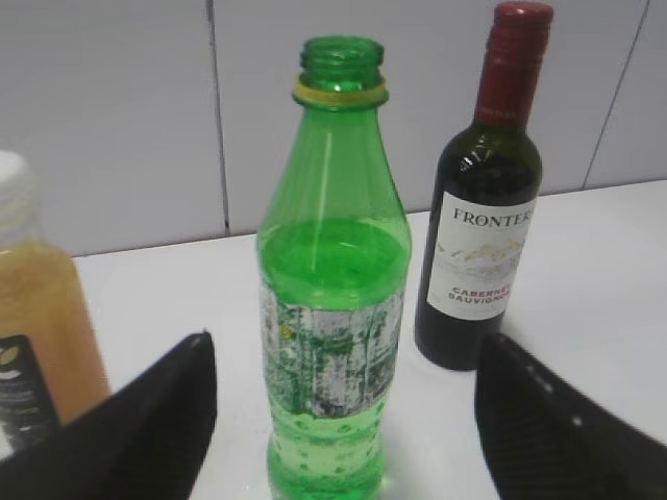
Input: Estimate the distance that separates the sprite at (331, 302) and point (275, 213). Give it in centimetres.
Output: 3.9 cm
